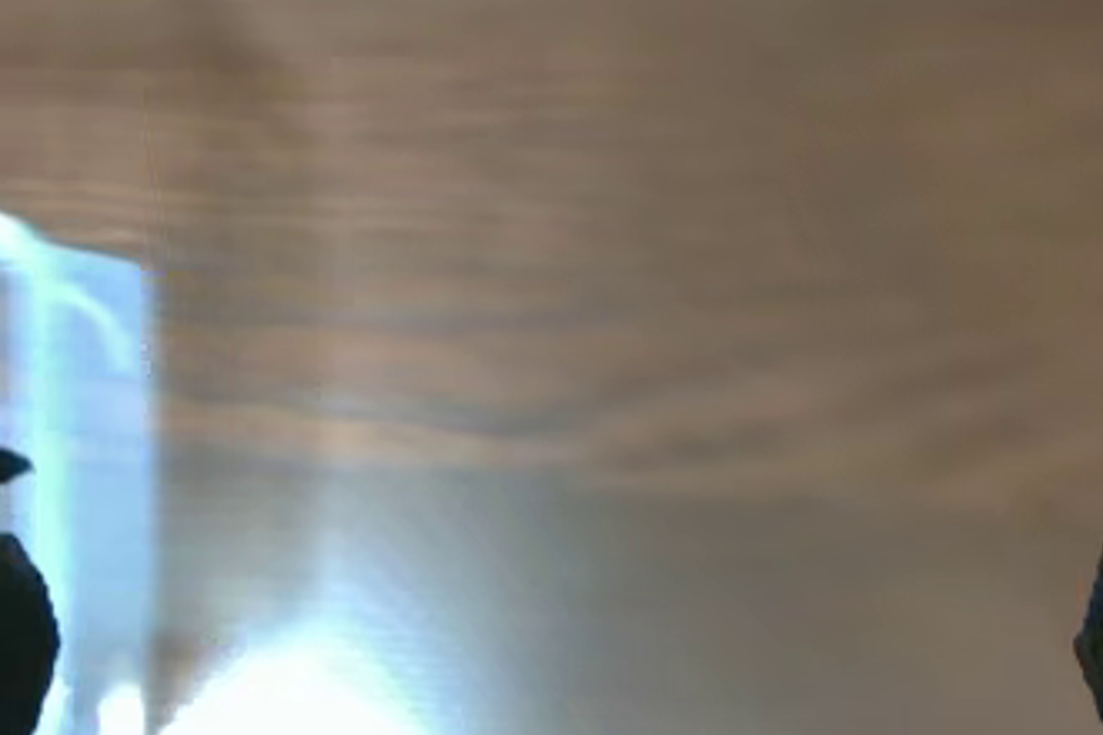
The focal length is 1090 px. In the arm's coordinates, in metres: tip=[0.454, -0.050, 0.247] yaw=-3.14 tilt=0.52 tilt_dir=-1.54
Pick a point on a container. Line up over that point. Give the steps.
Container: at (68, 342)
Going straight down, the gripper lands at: (571, 407)
Error right in the picture ≈ -0.165 m
Error up in the picture ≈ 0.019 m
Picture right, in the arm's axes = (cos(yaw), sin(yaw)) = (cos(-3.14), sin(-3.14)) = (-1.000, -0.002)
Picture up, in the arm's axes = (-sin(yaw), cos(yaw)) = (0.002, -1.000)
Move = error right × picture right + error up × picture up = -0.165 × (-1.000, -0.002) + 0.019 × (0.002, -1.000) = (0.165, -0.019) m
Target = tip + move = (0.454, -0.050) + (0.165, -0.019) = (0.619, -0.069) m
Distance to move = √(0.165² + (-0.019)²) = 0.166 m
Already lined up (within 0.02 m)? 0.166 ≥ 0.02, so no
